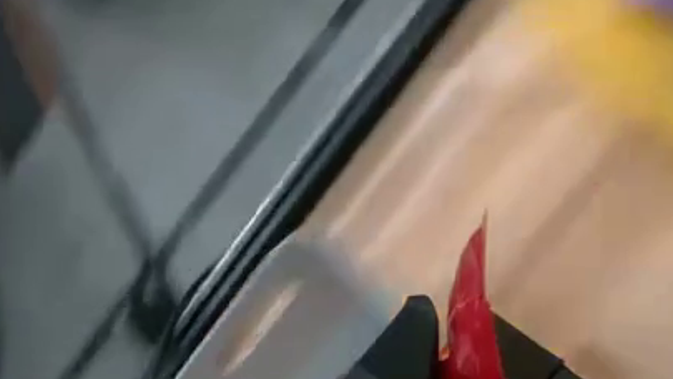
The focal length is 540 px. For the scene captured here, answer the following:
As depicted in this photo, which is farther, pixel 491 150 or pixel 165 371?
pixel 165 371

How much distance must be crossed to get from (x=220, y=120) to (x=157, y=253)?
1.571ft

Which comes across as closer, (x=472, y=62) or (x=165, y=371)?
(x=472, y=62)

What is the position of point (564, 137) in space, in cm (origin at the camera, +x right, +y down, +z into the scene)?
(12.1, -2.8, 27.8)

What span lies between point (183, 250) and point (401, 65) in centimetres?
150.1

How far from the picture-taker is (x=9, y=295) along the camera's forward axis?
2.316 meters

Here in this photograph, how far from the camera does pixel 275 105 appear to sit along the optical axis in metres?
1.690

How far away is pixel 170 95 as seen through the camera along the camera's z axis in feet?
6.726

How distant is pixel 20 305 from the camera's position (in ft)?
7.329

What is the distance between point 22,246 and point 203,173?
1091 millimetres

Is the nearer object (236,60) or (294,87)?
(294,87)

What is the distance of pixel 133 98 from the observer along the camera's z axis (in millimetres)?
2206

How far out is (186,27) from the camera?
2137 millimetres

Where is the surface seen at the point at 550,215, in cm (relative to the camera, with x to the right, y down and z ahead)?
(11.1, 1.3, 26.9)

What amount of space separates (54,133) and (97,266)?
2.715 ft

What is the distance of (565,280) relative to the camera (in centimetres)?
25.4

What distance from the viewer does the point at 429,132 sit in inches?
13.03

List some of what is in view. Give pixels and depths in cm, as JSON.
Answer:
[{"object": "flat red candy packet", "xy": [471, 369], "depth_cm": 7.4}]
